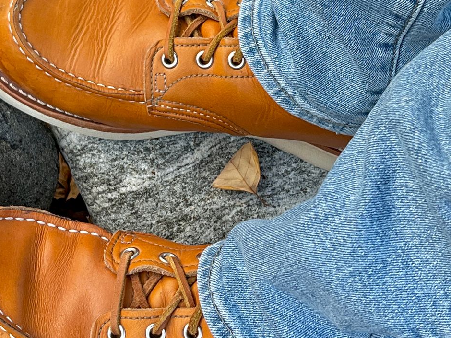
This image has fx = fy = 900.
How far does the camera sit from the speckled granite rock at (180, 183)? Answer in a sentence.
Looking through the camera, the speckled granite rock at (180, 183) is about 20.9 inches away.
